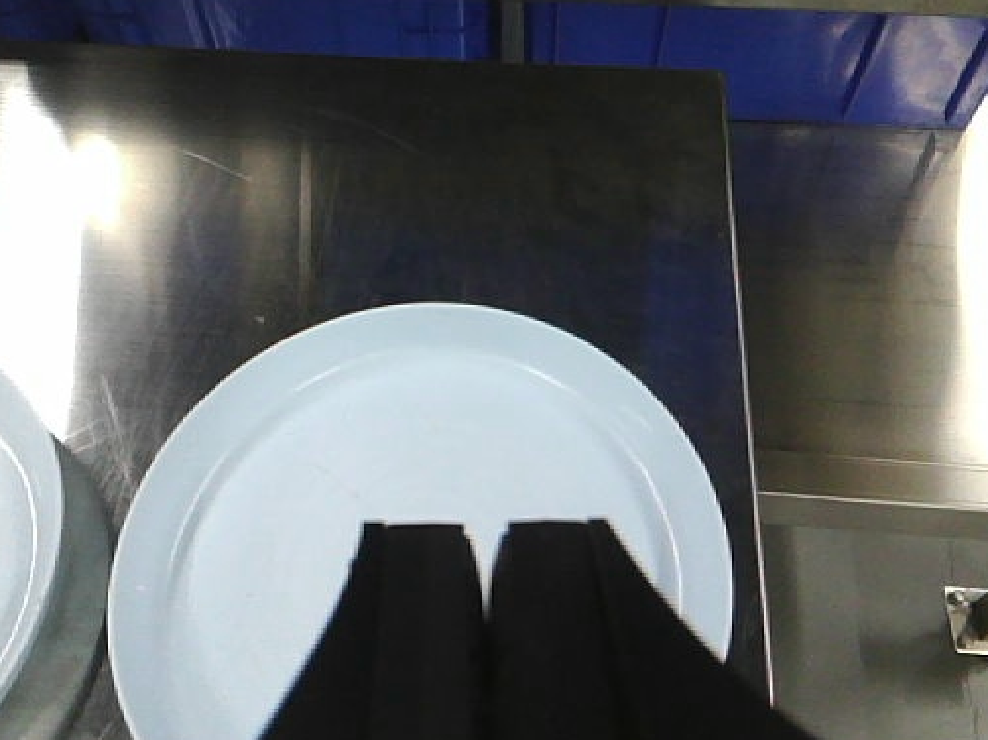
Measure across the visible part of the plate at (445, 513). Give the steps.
Real size ≈ 18.3 cm
Endpoints: (109, 620), (685, 438)
Size in the image = √((685 − 109)² + (620 − 438)²) = 604 px
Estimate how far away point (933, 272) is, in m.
0.91
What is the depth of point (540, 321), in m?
0.34
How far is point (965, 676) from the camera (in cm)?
103.3
